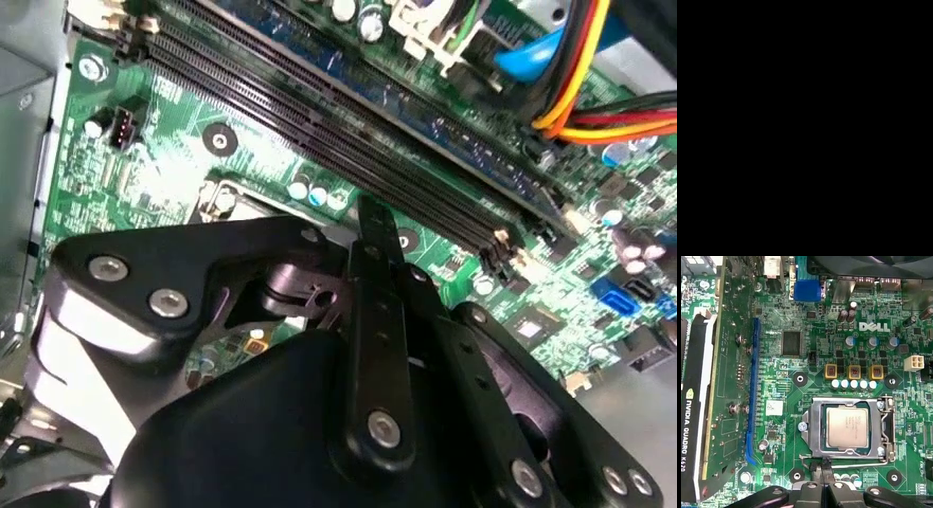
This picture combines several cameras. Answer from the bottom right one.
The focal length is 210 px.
Pixel (x=740, y=424) has a depth from the camera of 0.13m.
The distance from the camera to the graphics card seen at (x=696, y=413) is 0.09m.
The graphics card seen at (x=696, y=413) and the cpu seen at (x=847, y=428) sit about 0.11m from each other.
Between pixel (x=725, y=435) and the cpu seen at (x=847, y=428), the lens is nearest to pixel (x=725, y=435).
The distance from the camera to the motherboard seen at (x=796, y=319) is 0.18m.
